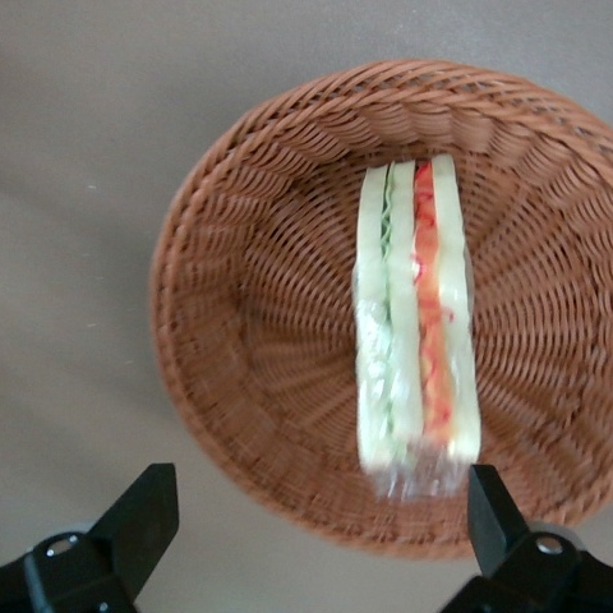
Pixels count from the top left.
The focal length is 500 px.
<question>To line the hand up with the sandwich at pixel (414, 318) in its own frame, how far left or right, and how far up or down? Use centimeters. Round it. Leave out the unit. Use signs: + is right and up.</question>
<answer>(+3, +4)</answer>
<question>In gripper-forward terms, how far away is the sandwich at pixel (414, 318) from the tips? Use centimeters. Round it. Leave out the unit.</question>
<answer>6</answer>
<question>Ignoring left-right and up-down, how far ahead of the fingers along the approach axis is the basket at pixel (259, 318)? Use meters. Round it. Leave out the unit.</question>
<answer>0.16</answer>
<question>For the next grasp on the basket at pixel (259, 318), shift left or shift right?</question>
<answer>left</answer>
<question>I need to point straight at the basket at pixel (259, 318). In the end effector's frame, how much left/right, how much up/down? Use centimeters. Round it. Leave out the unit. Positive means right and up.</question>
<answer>(-5, +2)</answer>
